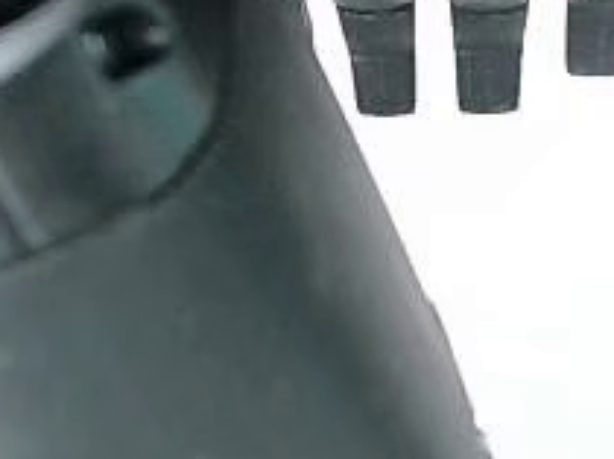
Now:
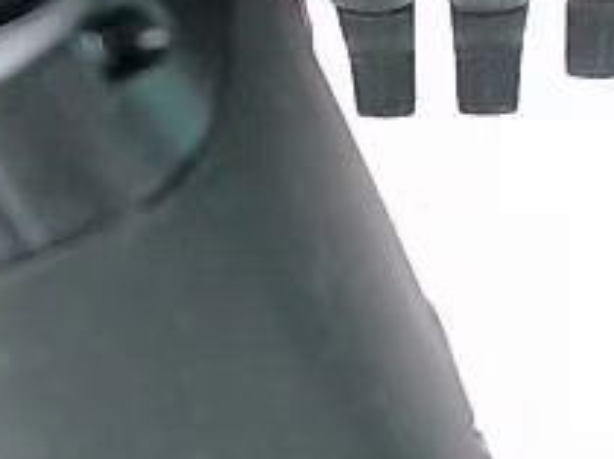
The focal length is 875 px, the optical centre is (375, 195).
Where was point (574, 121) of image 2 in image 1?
out of view
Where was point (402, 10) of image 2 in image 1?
on the gripper
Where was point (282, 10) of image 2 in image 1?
on the gripper
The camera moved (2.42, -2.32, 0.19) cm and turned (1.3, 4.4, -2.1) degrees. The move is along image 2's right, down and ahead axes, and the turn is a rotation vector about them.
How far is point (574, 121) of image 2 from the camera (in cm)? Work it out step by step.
Match in image 1: out of view, so can't triangulate
Depth by eye ≈ 54.3 cm
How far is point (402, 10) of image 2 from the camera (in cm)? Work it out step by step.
Match in image 1: it moves with the camera, so can't triangulate
Depth by eye ≈ 15.3 cm
